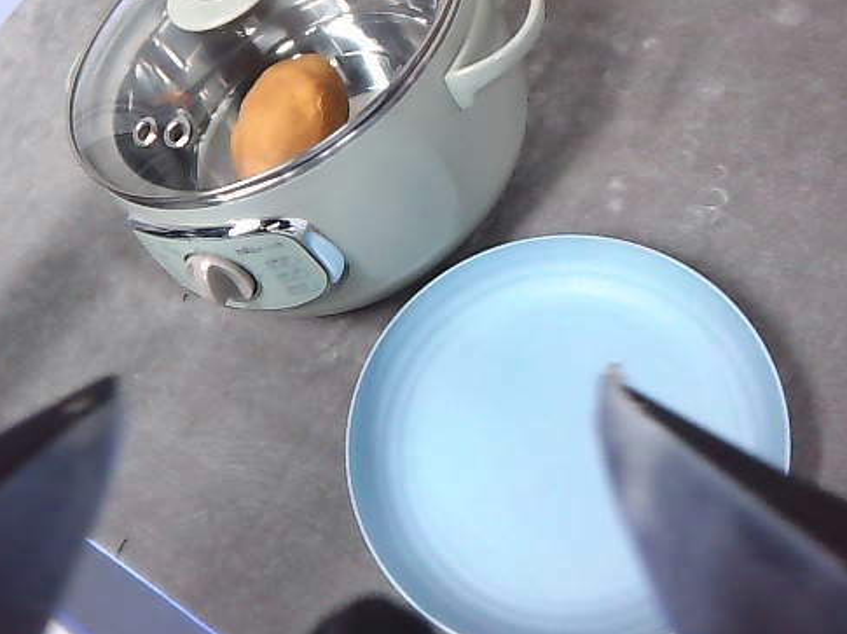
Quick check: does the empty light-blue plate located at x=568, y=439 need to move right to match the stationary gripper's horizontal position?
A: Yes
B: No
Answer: B
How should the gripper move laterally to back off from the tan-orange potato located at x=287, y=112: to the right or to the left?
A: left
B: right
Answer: B
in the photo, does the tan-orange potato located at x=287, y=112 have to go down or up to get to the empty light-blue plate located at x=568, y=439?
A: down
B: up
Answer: A
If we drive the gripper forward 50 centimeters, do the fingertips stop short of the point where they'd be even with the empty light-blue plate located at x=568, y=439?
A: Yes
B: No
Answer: B
